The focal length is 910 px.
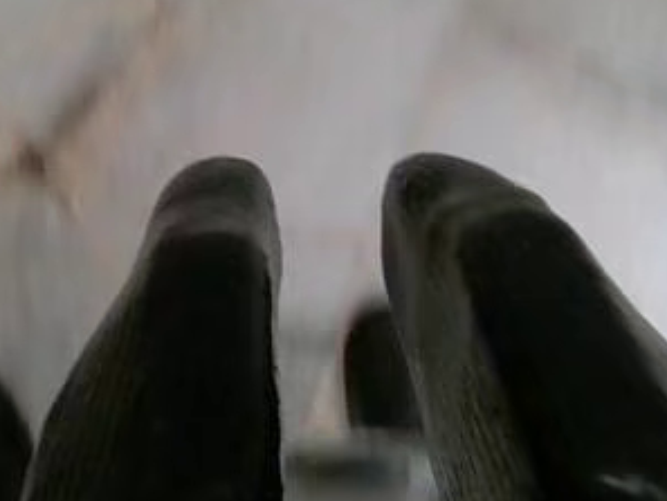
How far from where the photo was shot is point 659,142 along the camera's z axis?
2.180ft

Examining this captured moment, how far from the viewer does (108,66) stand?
680mm

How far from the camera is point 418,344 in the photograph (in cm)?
8.4

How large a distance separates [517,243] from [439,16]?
0.627 metres

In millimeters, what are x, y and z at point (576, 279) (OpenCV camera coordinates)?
(18, 2, 71)

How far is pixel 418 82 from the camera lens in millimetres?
671

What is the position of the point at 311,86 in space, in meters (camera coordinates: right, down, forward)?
(-0.019, -0.124, 0.675)

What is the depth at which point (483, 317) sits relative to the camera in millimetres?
69

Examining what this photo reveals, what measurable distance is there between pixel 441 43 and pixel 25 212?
34.3cm

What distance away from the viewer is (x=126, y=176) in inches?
26.60

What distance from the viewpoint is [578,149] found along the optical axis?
665mm

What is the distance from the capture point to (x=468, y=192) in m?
0.081

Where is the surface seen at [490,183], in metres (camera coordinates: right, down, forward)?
(0.014, -0.006, 0.084)

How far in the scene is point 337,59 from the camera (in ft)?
2.212
